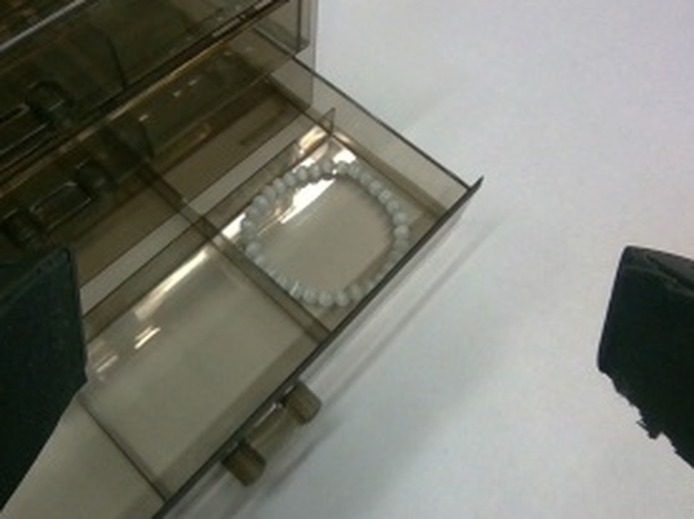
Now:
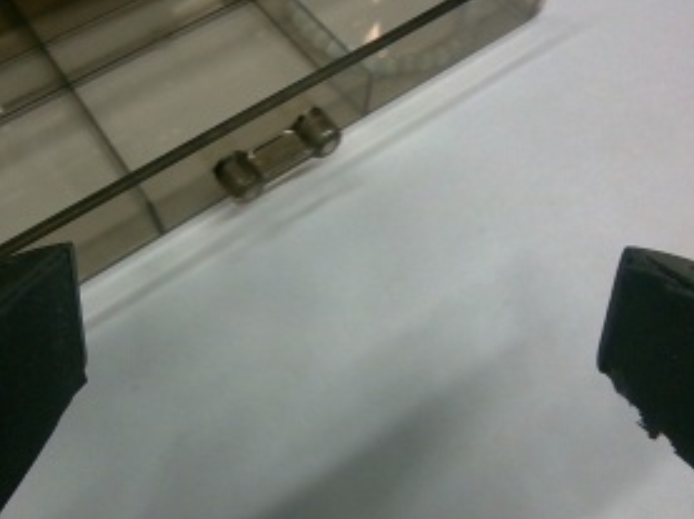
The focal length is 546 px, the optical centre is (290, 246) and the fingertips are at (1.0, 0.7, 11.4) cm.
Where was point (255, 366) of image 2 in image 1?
out of view
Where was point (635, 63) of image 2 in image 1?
[540, 257]
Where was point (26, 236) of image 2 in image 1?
out of view
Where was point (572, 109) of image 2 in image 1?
[499, 313]
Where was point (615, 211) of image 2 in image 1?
[547, 411]
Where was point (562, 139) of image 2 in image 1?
[496, 346]
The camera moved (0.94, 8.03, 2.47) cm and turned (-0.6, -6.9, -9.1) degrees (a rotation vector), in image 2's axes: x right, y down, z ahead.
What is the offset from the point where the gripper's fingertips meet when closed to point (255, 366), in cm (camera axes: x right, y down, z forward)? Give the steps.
In image 1: out of view, so can't triangulate
Depth ≈ 13.5 cm
Right of the camera = (x - centre x) * depth / focal length = (255 - 290) * 13.5 / 546 = -0.9 cm
Down from the camera = (y - centre y) * depth / focal length = (366 - 246) * 13.5 / 546 = 3.0 cm
Offset = (right, down, depth) - fingertips = (-0.9, 3.0, 13.5) - (1.0, 0.7, 11.4) = (-1.9, 2.3, 2.1) cm
Is that point where the fingertips would close? no
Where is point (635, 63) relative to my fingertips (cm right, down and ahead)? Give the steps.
In image 1: (540, 257)
Lens distortion: small
Without the rotation = (540, 257) rotated by (0.6, 6.9, 9.1) degrees = (619, 299)
Shift in y = 299 - 63 = 236 px
Pixels from centre = 299 - 246 = 53 px
Depth = (focal length * move down - pixels from centre * move ahead) / shift = (546 * 8.03 - 53 * 2.47) / 236 = (4384.38 - 130.91) / 236 = 4253.47 / 236 = 18.0 cm
Right of the camera = (x - centre x) * depth / focal length = (635 - 290) * 18.0 / 546 = 11.4 cm
Down from the camera = (y - centre y) * depth / focal length = (63 - 246) * 18.0 / 546 = -6.0 cm
Offset = (right, down, depth) - fingertips = (11.4, -6.0, 18.0) - (1.0, 0.7, 11.4) = (10.4, -6.7, 6.6) cm
Is that point where the fingertips would close? no
